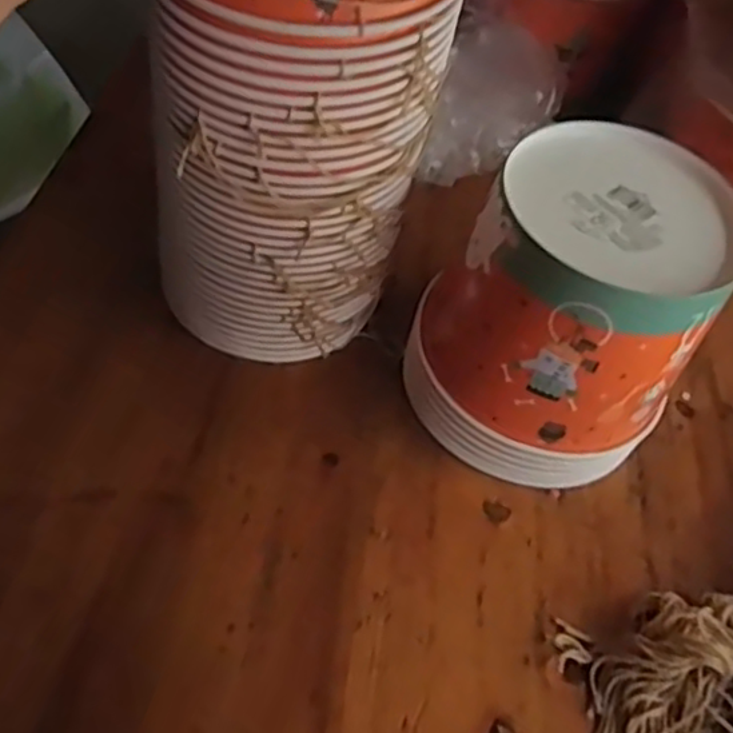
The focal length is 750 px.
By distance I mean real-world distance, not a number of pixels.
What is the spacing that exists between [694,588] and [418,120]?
321 millimetres

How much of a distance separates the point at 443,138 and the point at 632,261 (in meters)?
0.255

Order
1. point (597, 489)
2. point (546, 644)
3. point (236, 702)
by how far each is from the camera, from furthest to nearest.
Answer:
point (597, 489), point (546, 644), point (236, 702)

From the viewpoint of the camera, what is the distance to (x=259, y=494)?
18.57 inches

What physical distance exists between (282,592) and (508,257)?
0.226 meters

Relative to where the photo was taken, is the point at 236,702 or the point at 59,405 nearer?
the point at 236,702

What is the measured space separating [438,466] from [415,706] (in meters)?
0.142

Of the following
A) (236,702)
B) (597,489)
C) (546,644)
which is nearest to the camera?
(236,702)

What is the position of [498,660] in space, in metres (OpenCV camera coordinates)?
(0.070, 0.160, 0.446)

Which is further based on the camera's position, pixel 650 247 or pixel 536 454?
pixel 536 454

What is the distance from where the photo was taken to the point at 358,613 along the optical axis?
1.457ft

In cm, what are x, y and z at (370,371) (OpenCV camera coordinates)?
(0.1, 0.3, 53.4)

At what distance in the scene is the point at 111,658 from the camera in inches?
16.01

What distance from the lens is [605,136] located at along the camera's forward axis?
17.80 inches

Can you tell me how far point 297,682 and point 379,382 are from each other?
199 millimetres

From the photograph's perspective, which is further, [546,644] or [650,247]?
[546,644]

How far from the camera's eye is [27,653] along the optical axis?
1.326ft

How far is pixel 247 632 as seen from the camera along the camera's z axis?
42.6cm

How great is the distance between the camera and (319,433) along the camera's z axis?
500mm

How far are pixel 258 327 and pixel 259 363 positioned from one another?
0.040 metres

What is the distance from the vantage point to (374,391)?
525mm

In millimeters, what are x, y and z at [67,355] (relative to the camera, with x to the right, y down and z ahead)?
(-203, -7, 492)

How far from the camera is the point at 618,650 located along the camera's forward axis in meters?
0.448
